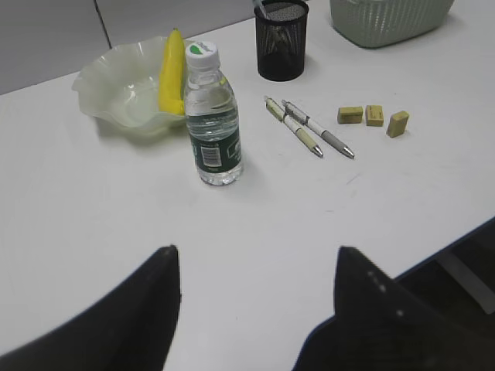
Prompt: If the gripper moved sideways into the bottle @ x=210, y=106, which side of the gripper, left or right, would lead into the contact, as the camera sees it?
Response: left

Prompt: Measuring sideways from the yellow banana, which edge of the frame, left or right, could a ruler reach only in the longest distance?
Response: right

